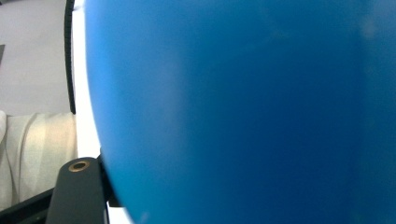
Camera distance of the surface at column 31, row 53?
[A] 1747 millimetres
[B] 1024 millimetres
B
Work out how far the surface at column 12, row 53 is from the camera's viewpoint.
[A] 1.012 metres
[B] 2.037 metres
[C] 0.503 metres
A
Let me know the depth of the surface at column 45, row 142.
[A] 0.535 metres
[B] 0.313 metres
B
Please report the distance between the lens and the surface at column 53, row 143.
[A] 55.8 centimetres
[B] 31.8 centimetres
B
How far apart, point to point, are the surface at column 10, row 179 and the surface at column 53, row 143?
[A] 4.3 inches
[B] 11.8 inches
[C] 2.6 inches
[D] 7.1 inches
C
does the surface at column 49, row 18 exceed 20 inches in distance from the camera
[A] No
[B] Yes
B
